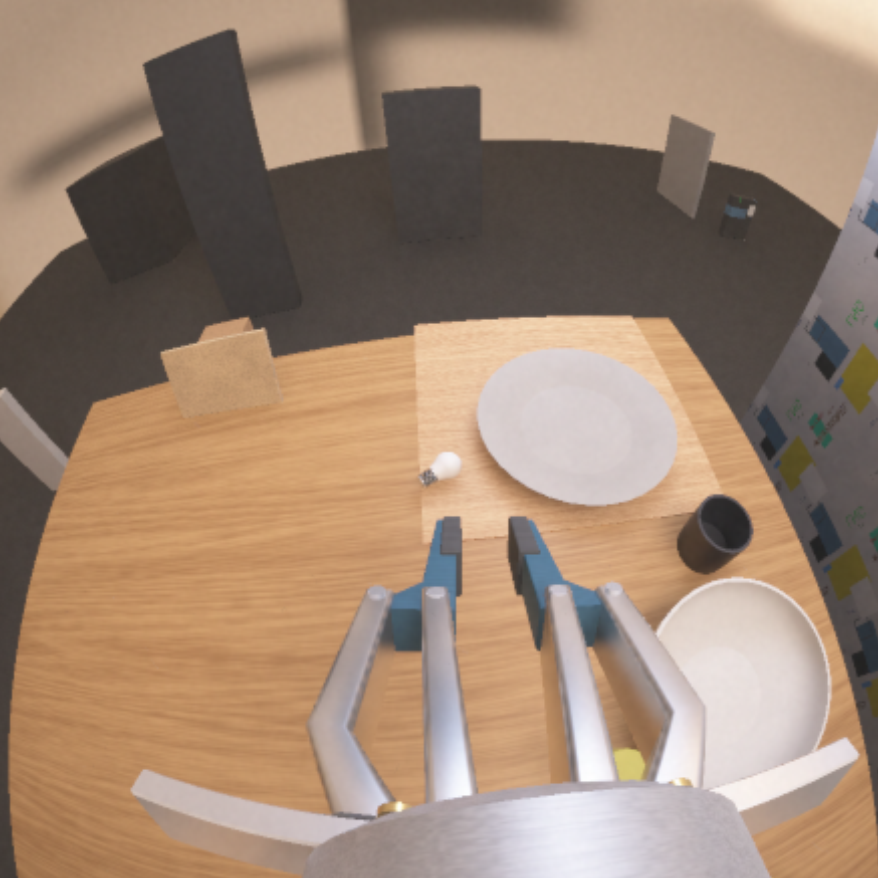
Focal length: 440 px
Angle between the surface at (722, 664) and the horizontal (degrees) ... 0
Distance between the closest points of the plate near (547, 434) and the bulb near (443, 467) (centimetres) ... 3
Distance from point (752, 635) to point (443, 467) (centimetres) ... 31
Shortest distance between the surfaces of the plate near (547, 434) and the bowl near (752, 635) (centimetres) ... 10
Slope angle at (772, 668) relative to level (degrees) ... 27
